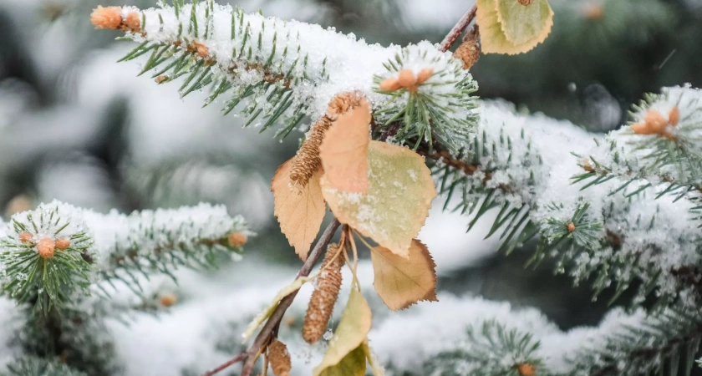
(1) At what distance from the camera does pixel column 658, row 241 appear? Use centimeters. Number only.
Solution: 28.9
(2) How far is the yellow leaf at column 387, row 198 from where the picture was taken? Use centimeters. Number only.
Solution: 21.4
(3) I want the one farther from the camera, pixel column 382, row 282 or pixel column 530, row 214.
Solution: pixel column 530, row 214
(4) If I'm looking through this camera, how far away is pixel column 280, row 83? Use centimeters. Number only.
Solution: 25.3
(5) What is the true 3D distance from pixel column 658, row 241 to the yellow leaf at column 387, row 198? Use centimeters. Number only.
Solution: 14.1
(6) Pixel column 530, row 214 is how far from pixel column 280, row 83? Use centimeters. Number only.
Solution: 12.0
